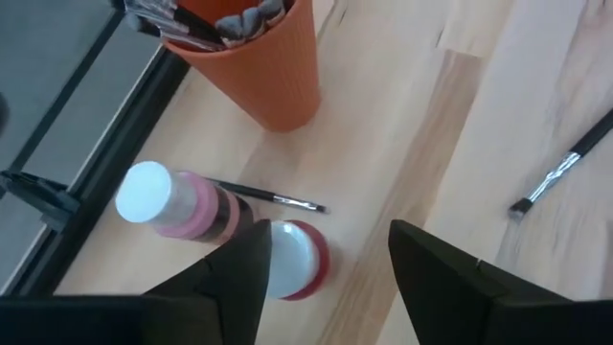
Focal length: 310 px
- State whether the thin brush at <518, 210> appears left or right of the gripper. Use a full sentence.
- To grasp the thin brush at <518, 210>, the jaws have to slide right.
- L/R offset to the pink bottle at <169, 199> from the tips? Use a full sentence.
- The side offset from the fingertips to the pink bottle at <169, 199> works out to 0.067 m to the left.
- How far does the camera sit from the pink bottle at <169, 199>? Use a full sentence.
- Relative to the camera, the pink bottle at <169, 199> sits at a depth of 0.126 m.
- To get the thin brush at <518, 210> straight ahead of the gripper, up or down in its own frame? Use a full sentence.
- In the gripper's own frame, pointing straight at the thin brush at <518, 210> requires the gripper to move down.
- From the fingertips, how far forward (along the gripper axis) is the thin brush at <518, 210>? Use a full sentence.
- Along where the gripper points, the separation between its tips and the thin brush at <518, 210> is 0.071 m.
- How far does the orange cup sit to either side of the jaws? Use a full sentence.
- Relative to the jaws, the side-to-side position of the orange cup is 0.033 m to the left.
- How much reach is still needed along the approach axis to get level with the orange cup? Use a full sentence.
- The approach-axis offset between the TCP and the orange cup is 0.066 m.
